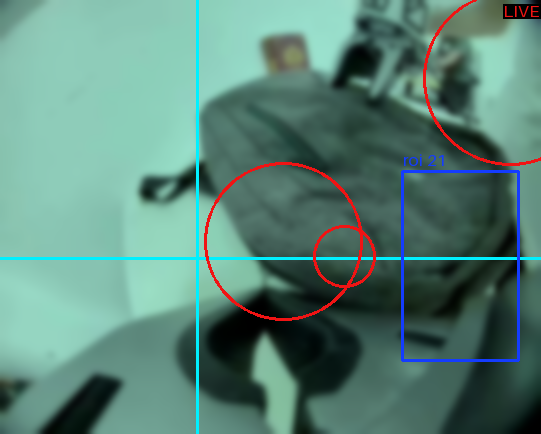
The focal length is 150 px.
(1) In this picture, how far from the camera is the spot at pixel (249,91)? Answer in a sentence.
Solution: The estimated depth of the spot at pixel (249,91) from the camera is 0.201 meters.
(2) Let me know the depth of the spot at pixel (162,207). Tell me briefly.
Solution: The depth of the spot at pixel (162,207) is 0.229 meters.
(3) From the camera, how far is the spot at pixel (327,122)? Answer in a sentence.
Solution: From the viewpoint of this photo, the spot at pixel (327,122) is 0.157 meters away.
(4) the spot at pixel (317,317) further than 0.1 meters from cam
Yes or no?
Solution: No
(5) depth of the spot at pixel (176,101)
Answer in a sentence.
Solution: In this image, the depth of the spot at pixel (176,101) is roughly 0.283 meters.
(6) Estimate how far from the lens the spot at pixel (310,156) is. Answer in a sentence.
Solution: The camera depth at the spot at pixel (310,156) is 0.147 meters.
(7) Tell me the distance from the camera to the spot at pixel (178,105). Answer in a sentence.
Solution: Measured from the camera, the spot at pixel (178,105) is 0.292 meters away.
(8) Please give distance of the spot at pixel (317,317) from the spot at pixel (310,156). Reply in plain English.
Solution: Straight-line distance, the spot at pixel (317,317) to the spot at pixel (310,156): 0.140 meters.
